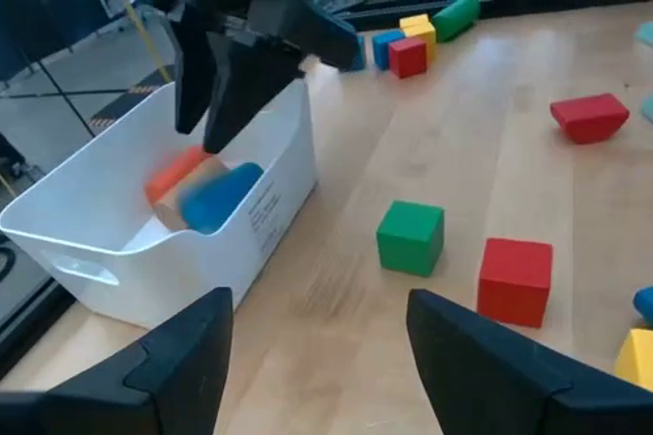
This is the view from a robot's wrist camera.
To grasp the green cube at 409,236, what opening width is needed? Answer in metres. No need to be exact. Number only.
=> 0.04
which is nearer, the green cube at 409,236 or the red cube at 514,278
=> red cube
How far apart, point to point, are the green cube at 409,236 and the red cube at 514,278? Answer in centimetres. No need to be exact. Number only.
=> 6
